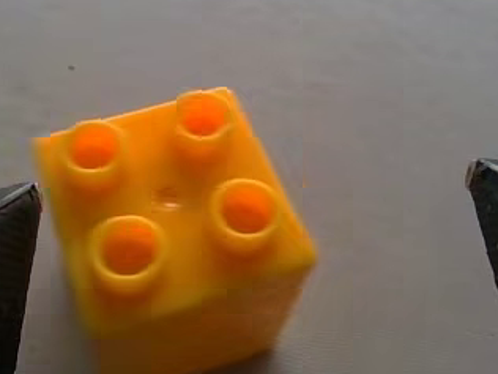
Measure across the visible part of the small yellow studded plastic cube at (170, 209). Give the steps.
Physical size ≈ 4.9 cm
Edges: (135, 110), (226, 364)
Apparent size = sqrt((226 - 135)^2 + (364 - 110)^2) = 270 px
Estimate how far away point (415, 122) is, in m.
0.149
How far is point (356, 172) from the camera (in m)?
0.138
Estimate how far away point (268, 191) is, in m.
0.091
